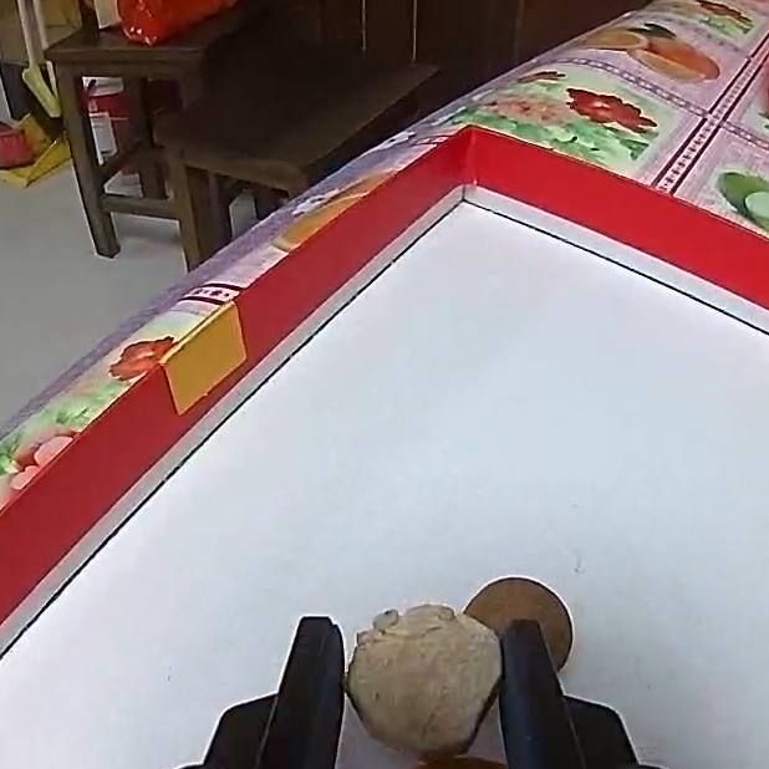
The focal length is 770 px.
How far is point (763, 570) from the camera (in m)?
0.165
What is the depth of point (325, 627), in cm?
11.4
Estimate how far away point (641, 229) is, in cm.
22.8
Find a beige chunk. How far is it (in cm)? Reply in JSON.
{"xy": [424, 670], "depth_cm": 11.3}
